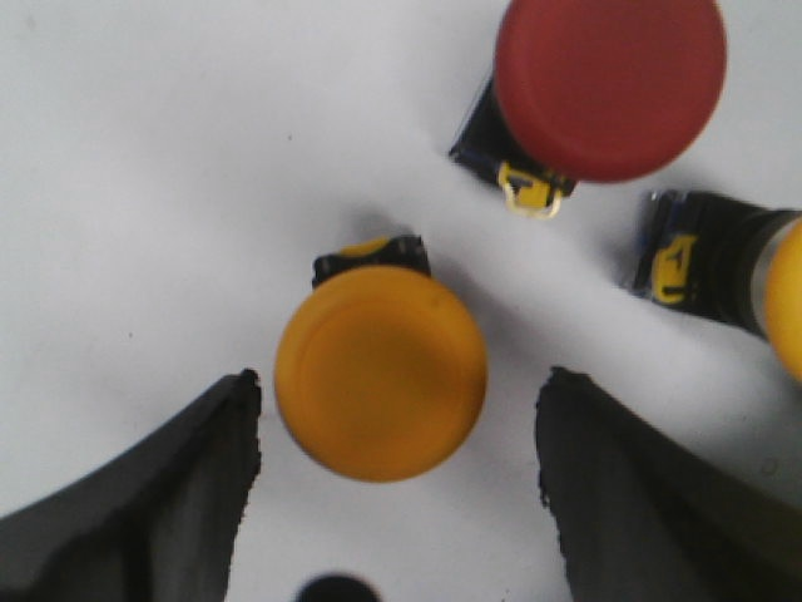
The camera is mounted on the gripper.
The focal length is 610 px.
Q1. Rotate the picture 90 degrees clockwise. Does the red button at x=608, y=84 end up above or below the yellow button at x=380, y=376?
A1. below

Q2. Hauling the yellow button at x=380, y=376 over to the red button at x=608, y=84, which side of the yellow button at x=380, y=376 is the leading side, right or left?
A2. right

